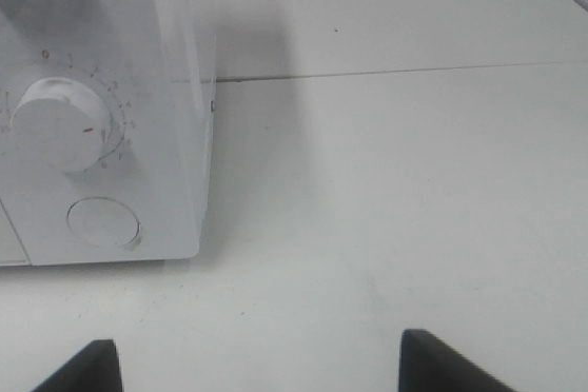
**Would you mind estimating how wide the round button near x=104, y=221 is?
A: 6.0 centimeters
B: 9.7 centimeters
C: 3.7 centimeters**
C

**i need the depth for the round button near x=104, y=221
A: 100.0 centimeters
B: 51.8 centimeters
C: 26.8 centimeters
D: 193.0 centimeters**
C

